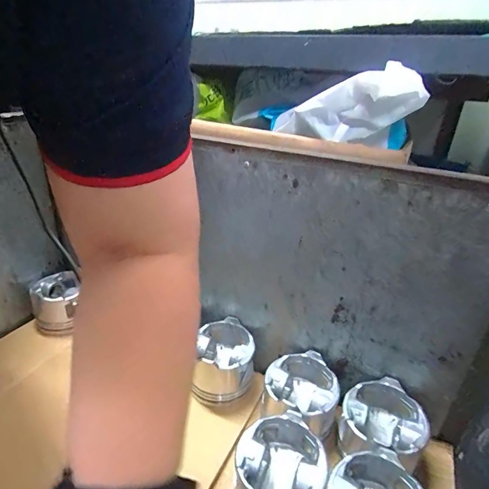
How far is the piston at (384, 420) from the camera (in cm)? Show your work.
Edge pixels: (338, 426), (430, 427)
Physical size ≈ 11.7 cm
Apparent size = sqrt((430 - 338)^2 + (427 - 426)^2) = 92 px
Focal length ≈ 340 px
Distance from the camera = focal length * physical size / apparent size = 340 * 11.7 / 92 = 43.2 cm
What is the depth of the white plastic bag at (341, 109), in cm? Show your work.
Edge pixels: (280, 132), (410, 68)
Physical size ≈ 18.1 cm
Apparent size = sqrt((410 - 280)^2 + (132 - 68)^2) = 145 px
Distance from the camera = focal length * physical size / apparent size = 340 * 18.1 / 145 = 42.4 cm
